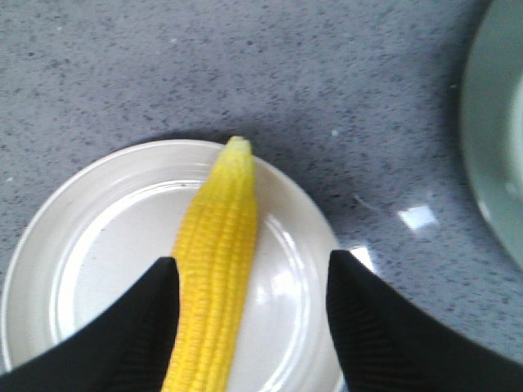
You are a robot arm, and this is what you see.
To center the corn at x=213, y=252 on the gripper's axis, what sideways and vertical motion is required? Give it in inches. In the gripper's own frame, pointing the fingers straight at the corn at x=213, y=252 calls for a shift of 0.7 in to the left and 1.5 in down.
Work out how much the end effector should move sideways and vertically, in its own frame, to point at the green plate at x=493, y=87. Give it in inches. The in-plane displacement from the gripper axis to the green plate at x=493, y=87 amounts to 5.4 in to the right and 1.4 in up.
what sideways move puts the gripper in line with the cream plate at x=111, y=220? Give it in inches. The sideways correction needed to align the end effector with the cream plate at x=111, y=220 is 3.3 in to the left.
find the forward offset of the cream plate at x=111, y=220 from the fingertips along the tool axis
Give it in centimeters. Looking down the gripper's axis, the fingertips are behind the cream plate at x=111, y=220 by 12.4 cm.
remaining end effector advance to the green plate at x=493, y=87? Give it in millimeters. Projected onto the approach axis, the distance from the fingertips to the green plate at x=493, y=87 comes to 126 mm.
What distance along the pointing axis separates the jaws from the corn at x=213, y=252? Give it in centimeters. The along-axis distance from the fingertips to the corn at x=213, y=252 works out to 7.7 cm.
